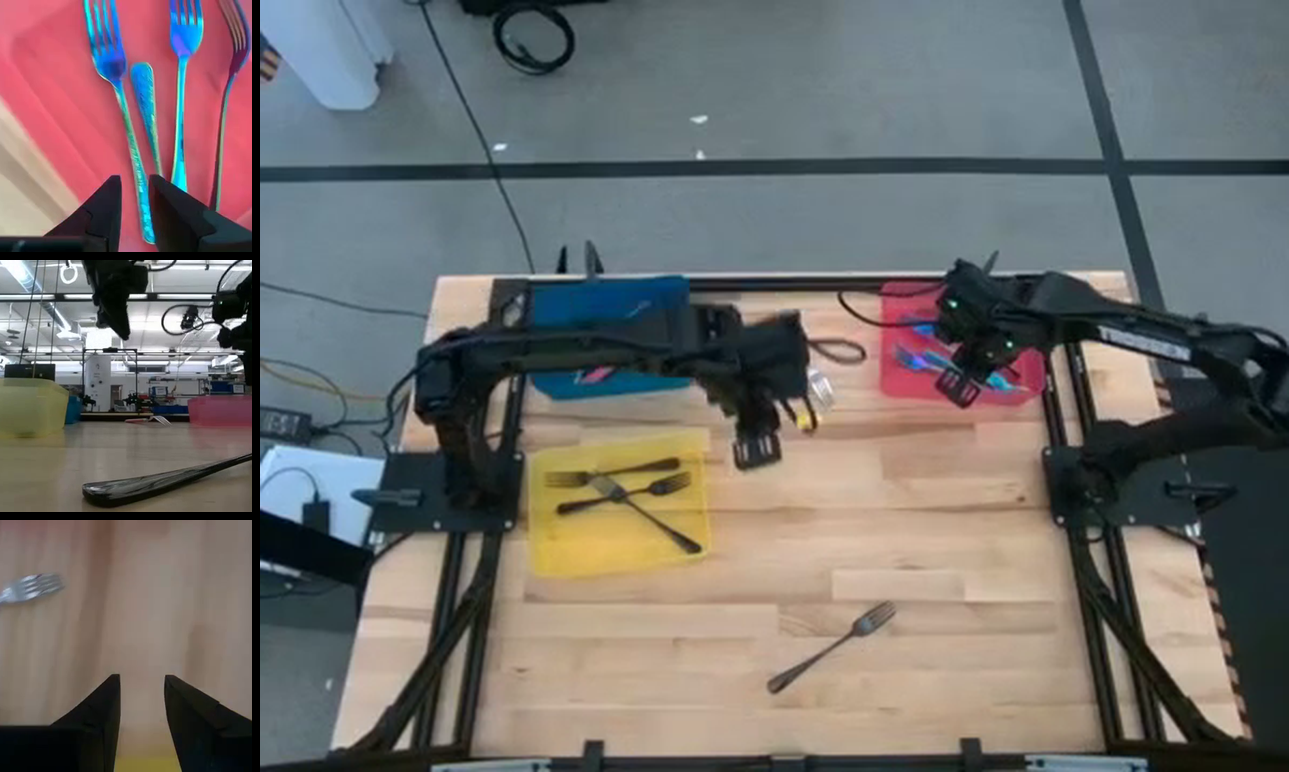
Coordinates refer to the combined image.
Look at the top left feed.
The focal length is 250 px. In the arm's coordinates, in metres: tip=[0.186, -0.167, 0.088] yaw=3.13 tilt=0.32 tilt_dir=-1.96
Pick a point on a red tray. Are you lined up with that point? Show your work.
Red tray: pixel (22, 94)
Where the gripper would land: (112, 156)
Error right in the picture: about -0.070 m
Error up in the picture: about 0.049 m
Picture right, in the arm's axes = (cos(yaw), sin(yaw)) = (cos(3.13), sin(3.13)) = (-1.000, 0.012)
Picture up, in the arm's axes = (-sin(yaw), cos(yaw)) = (-0.012, -1.000)
Move = error right * picture right + error up * picture up = -0.070 * (-1.000, 0.012) + 0.049 * (-0.012, -1.000) = (0.069, -0.050) m
New position = tip + move = (0.186, -0.167) + (0.069, -0.050) = (0.255, -0.217) m
Distance to move = sqrt(0.069^2 + (-0.050)^2) = 0.085 m
Lined up (within 0.02 m)? 0.085 >= 0.02, so no
